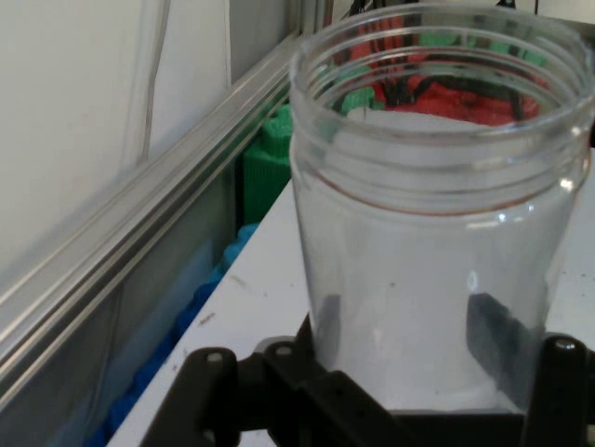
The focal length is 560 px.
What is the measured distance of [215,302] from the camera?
51.0cm

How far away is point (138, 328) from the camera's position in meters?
0.850

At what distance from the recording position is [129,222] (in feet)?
1.997

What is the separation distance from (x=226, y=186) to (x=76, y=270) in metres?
0.489

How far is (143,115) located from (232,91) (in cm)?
20.1

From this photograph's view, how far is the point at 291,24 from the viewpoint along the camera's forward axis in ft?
3.617

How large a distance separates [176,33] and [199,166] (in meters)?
0.176

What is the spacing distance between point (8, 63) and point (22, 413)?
1.256 feet

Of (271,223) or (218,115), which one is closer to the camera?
(271,223)

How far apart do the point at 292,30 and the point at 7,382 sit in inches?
33.21

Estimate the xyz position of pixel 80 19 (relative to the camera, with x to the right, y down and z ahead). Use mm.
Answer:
(-219, -207, 573)

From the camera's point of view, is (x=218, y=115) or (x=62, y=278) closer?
(x=62, y=278)

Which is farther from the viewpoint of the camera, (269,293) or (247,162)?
(247,162)

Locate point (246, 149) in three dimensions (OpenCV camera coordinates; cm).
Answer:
(-8.0, -11.8, 88.6)

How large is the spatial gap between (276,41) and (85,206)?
0.564m

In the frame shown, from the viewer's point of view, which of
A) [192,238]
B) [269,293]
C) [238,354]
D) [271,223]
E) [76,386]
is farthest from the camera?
[192,238]

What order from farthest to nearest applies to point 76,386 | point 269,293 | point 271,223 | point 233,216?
point 233,216 > point 76,386 > point 271,223 > point 269,293

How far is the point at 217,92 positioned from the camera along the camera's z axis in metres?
0.878

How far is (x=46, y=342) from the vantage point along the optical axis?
0.514m

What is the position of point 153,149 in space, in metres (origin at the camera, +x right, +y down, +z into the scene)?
(-0.187, -0.097, 0.733)

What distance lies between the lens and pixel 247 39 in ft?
3.077

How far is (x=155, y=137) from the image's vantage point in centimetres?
74.0

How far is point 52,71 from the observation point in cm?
55.6
